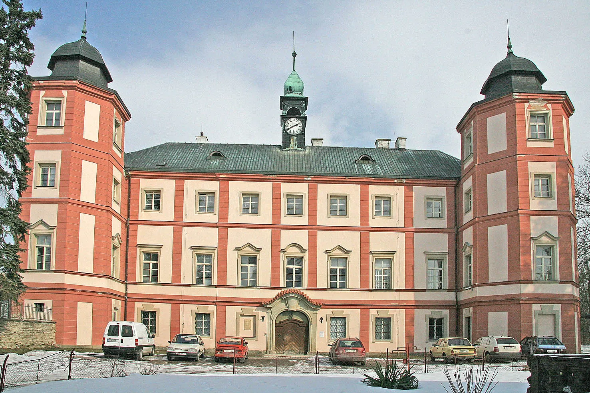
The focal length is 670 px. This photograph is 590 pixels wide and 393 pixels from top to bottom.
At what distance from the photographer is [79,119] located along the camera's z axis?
3443 cm

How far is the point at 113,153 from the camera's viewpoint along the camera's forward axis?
1438 inches

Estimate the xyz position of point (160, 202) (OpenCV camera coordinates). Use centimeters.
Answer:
(-815, 36, 4029)

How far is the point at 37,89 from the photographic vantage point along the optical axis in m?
34.5

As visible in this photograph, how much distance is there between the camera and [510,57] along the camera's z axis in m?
36.6

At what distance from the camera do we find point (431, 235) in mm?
40745

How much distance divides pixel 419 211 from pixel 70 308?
20992mm

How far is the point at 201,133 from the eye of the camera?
156ft

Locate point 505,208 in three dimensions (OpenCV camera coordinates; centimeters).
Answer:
(1087, 64, 3447)

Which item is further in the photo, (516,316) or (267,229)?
(267,229)

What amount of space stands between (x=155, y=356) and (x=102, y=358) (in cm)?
456

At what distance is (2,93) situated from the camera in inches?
1044

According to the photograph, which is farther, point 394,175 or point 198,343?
point 394,175

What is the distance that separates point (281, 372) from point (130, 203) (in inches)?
718

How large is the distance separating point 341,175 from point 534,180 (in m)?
11.7

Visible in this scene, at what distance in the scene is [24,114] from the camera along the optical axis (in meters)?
27.5

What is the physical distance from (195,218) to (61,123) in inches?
389

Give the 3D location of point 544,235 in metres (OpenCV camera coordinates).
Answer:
(12.50, 1.96, 33.41)

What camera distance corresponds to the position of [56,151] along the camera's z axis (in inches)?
1338

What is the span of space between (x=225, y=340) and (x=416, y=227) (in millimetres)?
14625

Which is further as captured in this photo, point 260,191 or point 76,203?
point 260,191
